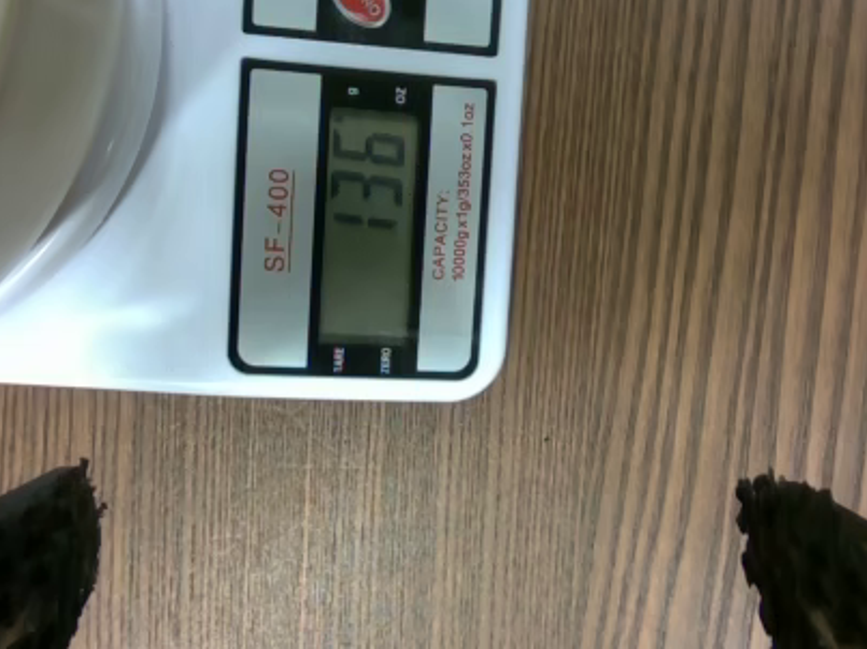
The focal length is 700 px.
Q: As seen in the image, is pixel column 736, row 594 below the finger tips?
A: yes
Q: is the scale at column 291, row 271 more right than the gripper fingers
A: no
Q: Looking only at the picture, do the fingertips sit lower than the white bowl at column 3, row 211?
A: yes
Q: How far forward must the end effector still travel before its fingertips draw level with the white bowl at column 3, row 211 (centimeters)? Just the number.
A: 0.8
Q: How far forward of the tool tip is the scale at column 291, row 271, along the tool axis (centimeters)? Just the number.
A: 6.6
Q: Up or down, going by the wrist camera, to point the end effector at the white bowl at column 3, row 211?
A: up
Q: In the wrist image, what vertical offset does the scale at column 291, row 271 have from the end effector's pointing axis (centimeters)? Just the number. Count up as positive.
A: 0.3
